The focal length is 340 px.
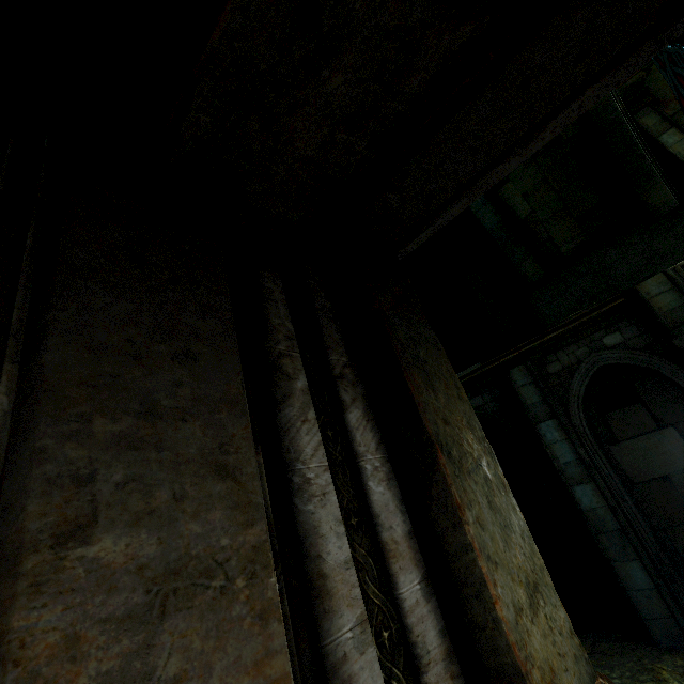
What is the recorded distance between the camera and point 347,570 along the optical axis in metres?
1.11

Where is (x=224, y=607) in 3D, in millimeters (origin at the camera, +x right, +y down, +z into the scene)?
(-242, 549, 707)

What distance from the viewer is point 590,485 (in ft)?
21.0

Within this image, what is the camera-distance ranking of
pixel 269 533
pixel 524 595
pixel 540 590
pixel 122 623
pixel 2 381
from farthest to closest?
pixel 540 590 → pixel 524 595 → pixel 269 533 → pixel 2 381 → pixel 122 623

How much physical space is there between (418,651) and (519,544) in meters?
0.68

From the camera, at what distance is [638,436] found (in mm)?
6520

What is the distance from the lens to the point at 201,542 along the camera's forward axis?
2.42 ft

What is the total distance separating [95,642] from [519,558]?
1.55 metres

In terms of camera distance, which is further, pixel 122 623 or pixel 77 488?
pixel 77 488

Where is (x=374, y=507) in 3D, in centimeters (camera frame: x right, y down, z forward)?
(13, 66, 136)

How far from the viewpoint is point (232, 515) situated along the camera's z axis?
2.66ft

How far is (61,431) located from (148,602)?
0.36 meters

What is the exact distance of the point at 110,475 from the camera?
0.69 meters

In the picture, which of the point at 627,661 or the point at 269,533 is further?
the point at 627,661

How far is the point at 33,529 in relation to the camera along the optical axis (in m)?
0.57

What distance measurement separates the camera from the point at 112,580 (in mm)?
608

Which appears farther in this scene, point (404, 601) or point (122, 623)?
point (404, 601)

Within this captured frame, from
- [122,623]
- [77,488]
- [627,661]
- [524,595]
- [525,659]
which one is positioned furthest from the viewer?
[627,661]

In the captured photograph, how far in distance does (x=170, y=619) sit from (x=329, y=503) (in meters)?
0.63

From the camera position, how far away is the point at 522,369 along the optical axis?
749 centimetres

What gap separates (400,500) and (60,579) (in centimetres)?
119

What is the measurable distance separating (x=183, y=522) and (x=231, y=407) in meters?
0.31

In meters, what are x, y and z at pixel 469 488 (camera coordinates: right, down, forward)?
(0.55, 0.63, 1.47)
